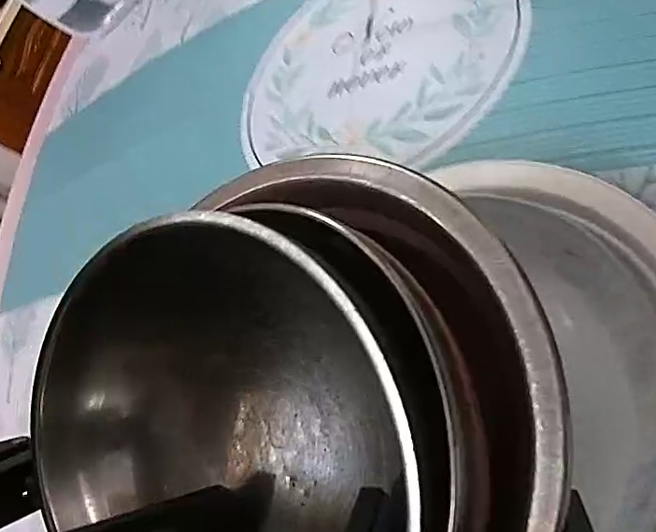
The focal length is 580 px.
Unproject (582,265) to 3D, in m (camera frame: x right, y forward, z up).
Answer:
(0.094, 0.198, 0.002)

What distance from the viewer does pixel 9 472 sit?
0.527 ft

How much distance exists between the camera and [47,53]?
1453 mm

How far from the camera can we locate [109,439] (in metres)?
0.147

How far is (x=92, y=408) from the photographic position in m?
0.147

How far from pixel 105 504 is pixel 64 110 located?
0.628m

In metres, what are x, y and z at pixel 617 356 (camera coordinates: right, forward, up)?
(0.105, 0.189, -0.032)

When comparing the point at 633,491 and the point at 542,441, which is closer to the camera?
the point at 542,441

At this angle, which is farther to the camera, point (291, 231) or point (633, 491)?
point (633, 491)

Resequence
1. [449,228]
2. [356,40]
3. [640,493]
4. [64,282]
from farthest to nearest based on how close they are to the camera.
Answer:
[64,282] > [356,40] > [640,493] > [449,228]

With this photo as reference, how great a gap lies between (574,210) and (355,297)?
13.7 centimetres

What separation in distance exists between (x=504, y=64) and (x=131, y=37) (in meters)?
0.477

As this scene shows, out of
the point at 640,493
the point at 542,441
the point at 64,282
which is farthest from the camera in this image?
the point at 64,282

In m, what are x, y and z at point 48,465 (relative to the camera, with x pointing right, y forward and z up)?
(-0.084, 0.145, -0.052)

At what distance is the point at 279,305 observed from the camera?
13.5 centimetres

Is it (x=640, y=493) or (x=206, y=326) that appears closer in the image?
(x=206, y=326)

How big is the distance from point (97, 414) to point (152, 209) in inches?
11.65

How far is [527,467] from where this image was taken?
0.099 m

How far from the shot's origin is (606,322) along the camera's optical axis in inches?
7.58

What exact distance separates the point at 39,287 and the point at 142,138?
18.2cm

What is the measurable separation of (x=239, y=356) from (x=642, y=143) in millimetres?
190

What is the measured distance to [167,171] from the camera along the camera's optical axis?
429 mm

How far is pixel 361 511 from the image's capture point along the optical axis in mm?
101
